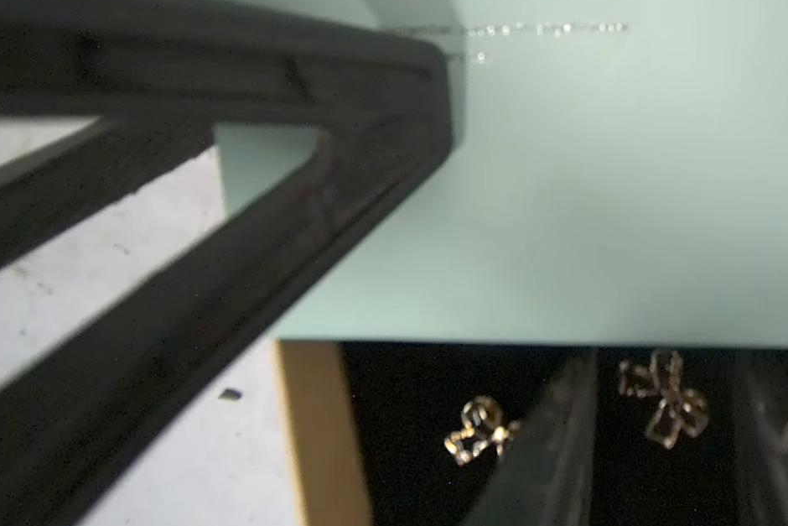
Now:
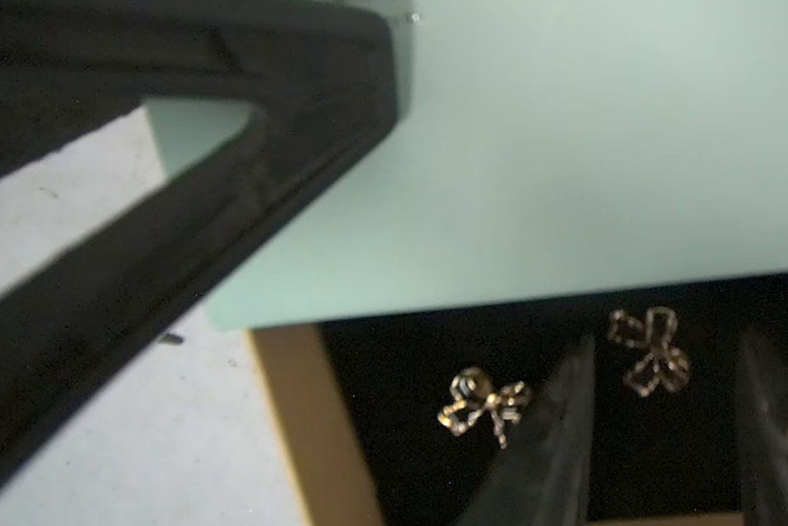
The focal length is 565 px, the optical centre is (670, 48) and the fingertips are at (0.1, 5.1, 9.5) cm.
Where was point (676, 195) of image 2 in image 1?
[725, 250]
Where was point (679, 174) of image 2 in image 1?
[727, 228]
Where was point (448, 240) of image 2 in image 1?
[492, 275]
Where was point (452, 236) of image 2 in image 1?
[496, 272]
